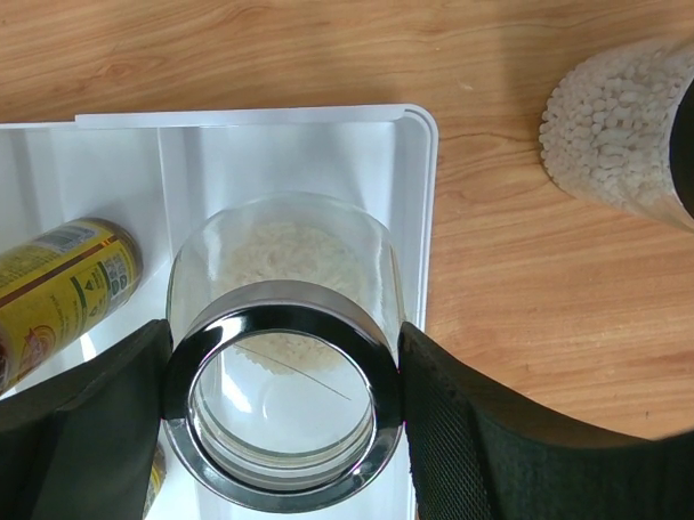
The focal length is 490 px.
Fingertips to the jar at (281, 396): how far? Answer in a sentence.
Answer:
That's about 1.8 cm.
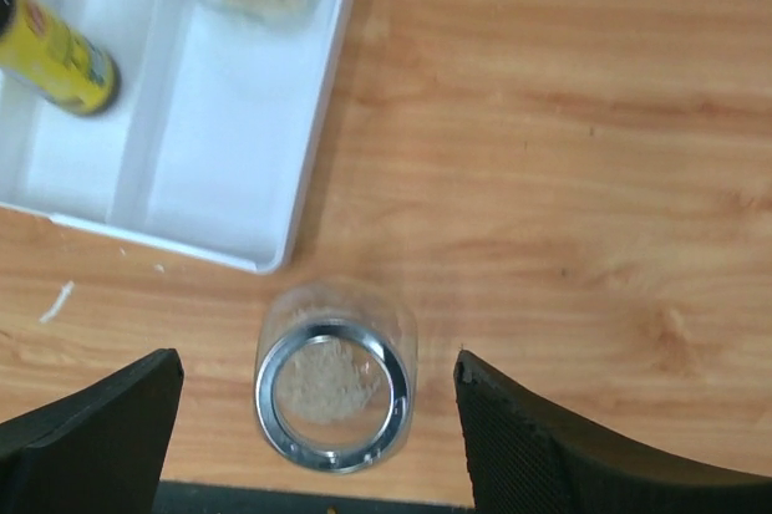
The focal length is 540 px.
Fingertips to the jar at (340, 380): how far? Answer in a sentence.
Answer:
That's about 18.4 cm.
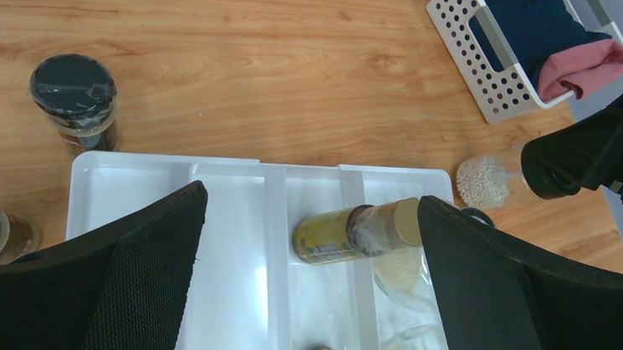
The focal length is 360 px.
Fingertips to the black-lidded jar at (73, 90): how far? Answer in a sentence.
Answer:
That's about 15.5 cm.
